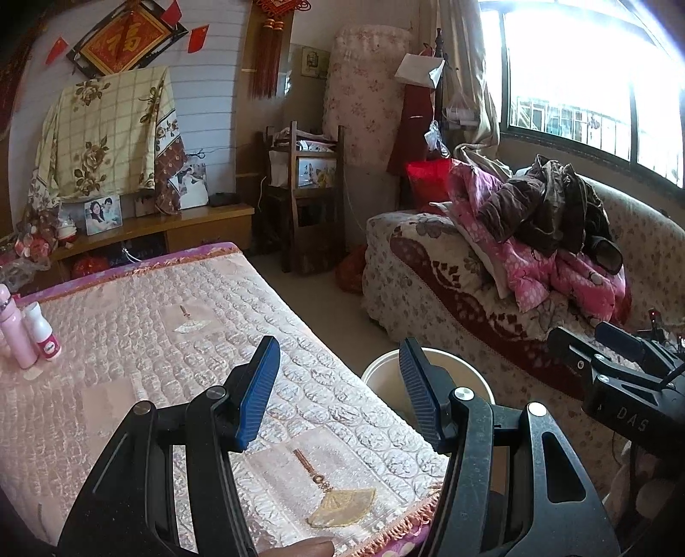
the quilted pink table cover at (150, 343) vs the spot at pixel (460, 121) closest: the quilted pink table cover at (150, 343)
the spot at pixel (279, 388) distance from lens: 32 centimetres
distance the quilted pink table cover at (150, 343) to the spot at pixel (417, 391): 45 centimetres
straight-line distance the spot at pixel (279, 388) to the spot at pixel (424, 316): 66 centimetres
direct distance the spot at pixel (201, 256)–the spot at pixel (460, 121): 151 centimetres
